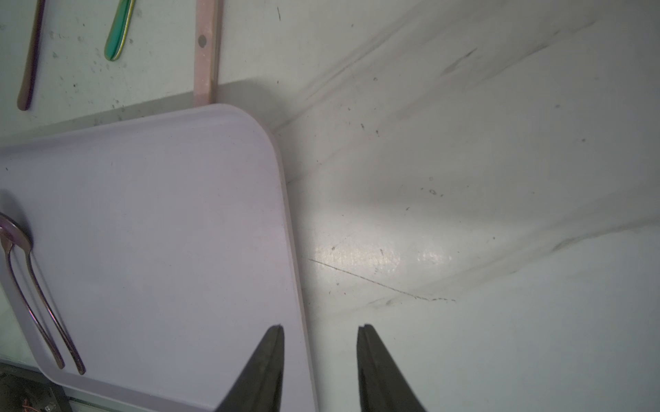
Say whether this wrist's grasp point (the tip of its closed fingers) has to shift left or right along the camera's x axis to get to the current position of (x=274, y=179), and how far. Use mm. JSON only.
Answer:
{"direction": "left", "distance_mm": 32}

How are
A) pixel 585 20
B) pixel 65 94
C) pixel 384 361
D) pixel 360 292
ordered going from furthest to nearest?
pixel 65 94 > pixel 360 292 > pixel 585 20 > pixel 384 361

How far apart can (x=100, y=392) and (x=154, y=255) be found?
214 millimetres

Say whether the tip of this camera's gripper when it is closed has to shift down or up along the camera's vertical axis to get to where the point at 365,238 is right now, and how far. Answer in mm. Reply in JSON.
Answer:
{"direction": "up", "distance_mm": 31}

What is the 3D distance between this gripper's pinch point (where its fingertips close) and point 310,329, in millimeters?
93

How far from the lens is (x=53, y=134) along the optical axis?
199 mm

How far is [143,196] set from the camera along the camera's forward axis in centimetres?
18.4

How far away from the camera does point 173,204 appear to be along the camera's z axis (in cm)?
17.8

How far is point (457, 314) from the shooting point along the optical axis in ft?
0.487

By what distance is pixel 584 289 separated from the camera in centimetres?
12.7

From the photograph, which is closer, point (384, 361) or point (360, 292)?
point (384, 361)

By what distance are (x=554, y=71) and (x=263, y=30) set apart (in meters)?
0.152

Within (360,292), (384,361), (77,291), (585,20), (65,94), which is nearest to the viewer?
(384,361)

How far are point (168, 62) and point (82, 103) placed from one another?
92mm

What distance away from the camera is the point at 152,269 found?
202 millimetres

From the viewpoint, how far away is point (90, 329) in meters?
0.252

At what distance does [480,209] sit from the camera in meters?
0.131

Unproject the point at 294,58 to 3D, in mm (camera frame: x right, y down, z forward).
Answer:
(-17, -81, 135)

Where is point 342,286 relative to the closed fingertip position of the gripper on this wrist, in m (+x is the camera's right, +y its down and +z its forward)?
(0.013, 0.002, 0.068)

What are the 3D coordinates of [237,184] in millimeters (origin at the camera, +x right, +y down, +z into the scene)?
(-59, -14, 158)

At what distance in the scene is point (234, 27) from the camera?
0.459ft

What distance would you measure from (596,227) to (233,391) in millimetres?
179

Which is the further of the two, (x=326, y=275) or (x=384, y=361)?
(x=326, y=275)

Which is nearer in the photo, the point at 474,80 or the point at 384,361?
the point at 384,361

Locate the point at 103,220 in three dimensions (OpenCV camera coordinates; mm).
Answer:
(-193, 12, 202)

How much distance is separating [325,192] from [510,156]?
0.102m

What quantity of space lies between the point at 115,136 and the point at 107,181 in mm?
38
